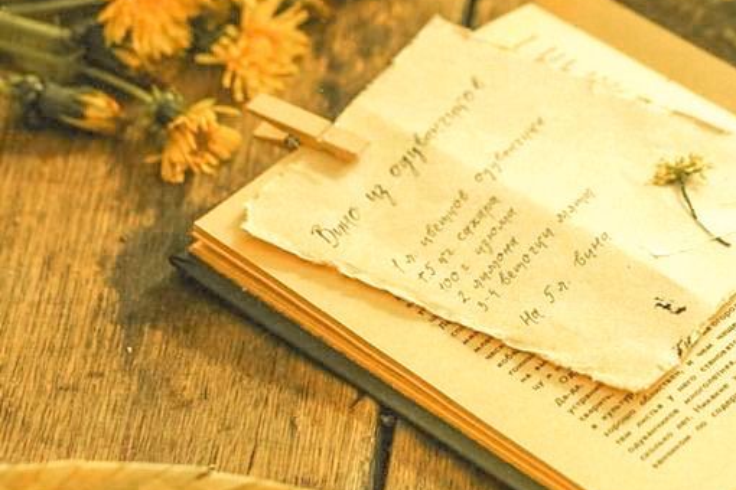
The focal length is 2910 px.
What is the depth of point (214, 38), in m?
0.73
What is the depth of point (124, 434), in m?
0.64
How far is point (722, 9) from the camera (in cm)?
72.8
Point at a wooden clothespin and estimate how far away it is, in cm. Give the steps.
Location: (303, 128)
Edges: (246, 107), (362, 152)
Apparent size = sqrt((362 - 246)^2 + (152 - 107)^2) = 124 px
True size: about 2.9 cm
Depth = focal length * true size / apparent size = 2910 * 2.9 / 124 = 68.1 cm
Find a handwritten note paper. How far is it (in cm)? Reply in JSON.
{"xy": [539, 206], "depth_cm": 66.8}
